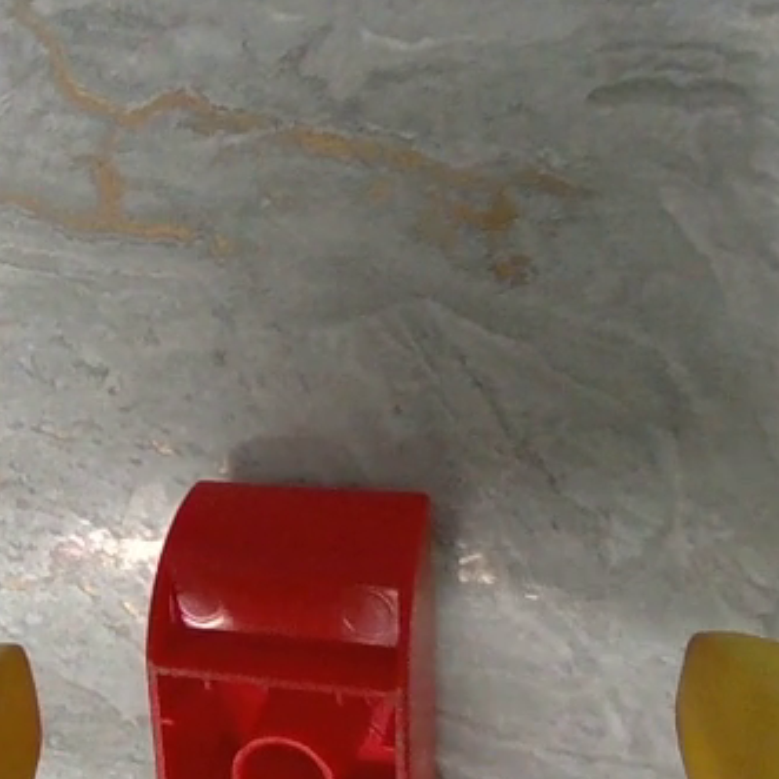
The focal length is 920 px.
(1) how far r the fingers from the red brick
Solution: 0.021 meters
